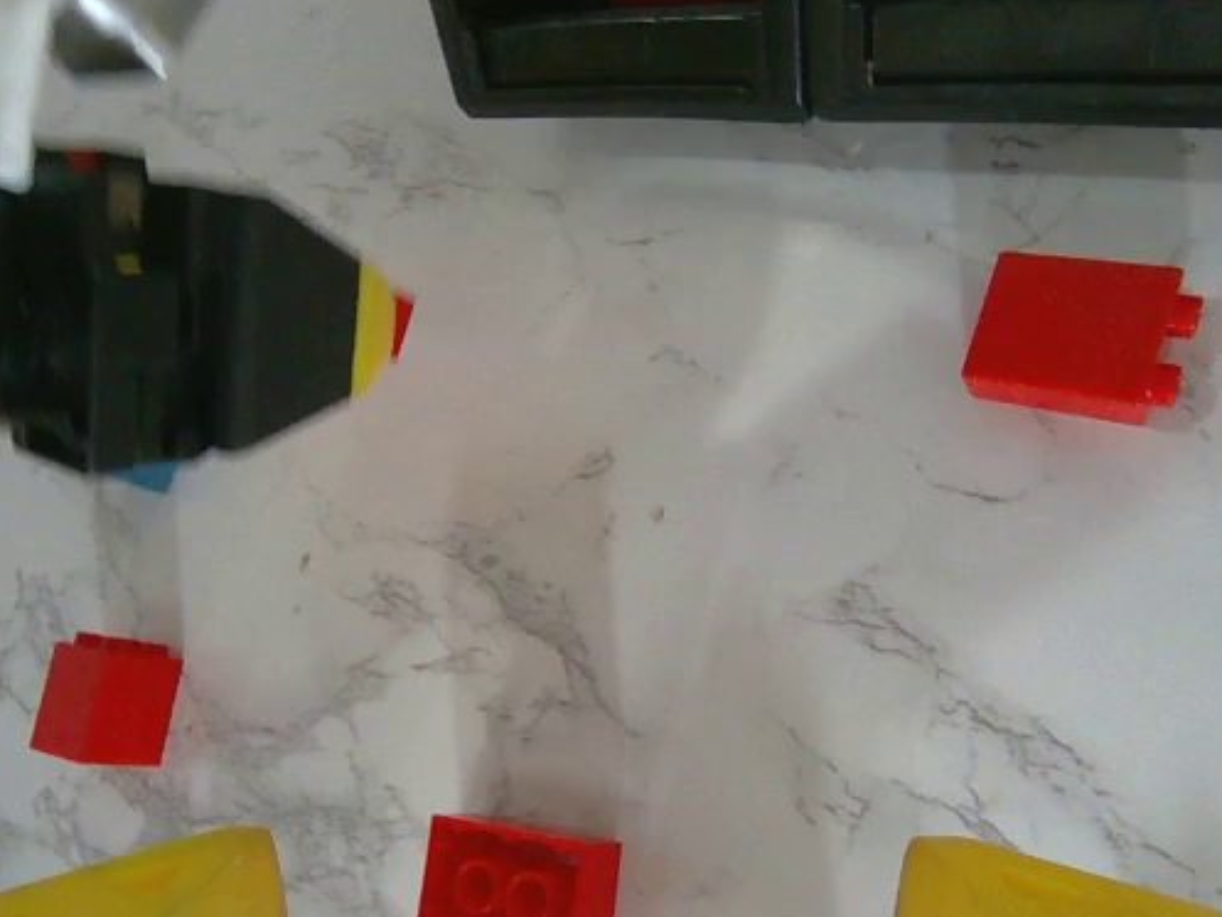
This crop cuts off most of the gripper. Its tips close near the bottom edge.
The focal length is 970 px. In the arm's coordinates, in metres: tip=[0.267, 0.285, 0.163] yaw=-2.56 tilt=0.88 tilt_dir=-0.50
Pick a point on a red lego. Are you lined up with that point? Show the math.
Red lego: at (517, 896)
Where the gripper would land if it went straight down: (922, 853)
Gap right in the picture ≈ -0.094 m
Gap up in the picture ≈ -0.011 m
Picture right, in the arm's axes = (cos(yaw), sin(yaw)) = (cos(-2.56), sin(-2.56)) = (-0.836, -0.549)
Picture up, in the arm's axes = (-sin(yaw), cos(yaw)) = (0.549, -0.836)
Move = gap right * picture right + gap up * picture up = -0.094 * (-0.836, -0.549) + (-0.011) * (0.549, -0.836) = (0.073, 0.061) m
Target = tip + move = (0.267, 0.285) + (0.073, 0.061) = (0.340, 0.346) m
Length of the move = sqrt(0.073^2 + 0.061^2) = 0.095 m
Lined up (within 0.02 m)? 0.095 >= 0.02, so no
